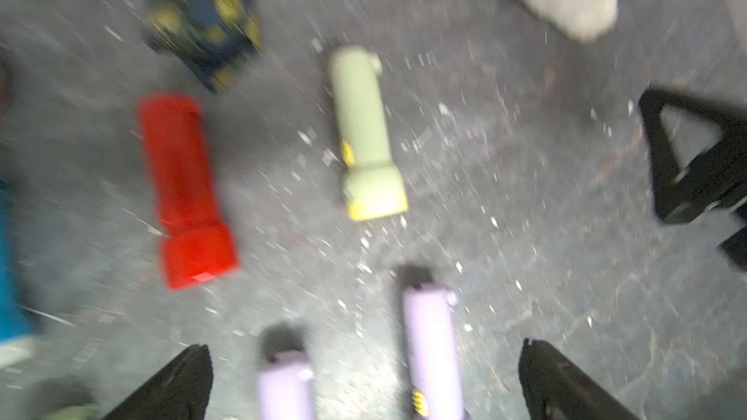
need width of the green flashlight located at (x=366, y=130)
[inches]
1.4 in

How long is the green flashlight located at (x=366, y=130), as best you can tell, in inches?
4.8 in

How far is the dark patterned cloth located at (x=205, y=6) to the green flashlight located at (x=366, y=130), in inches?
5.2 in

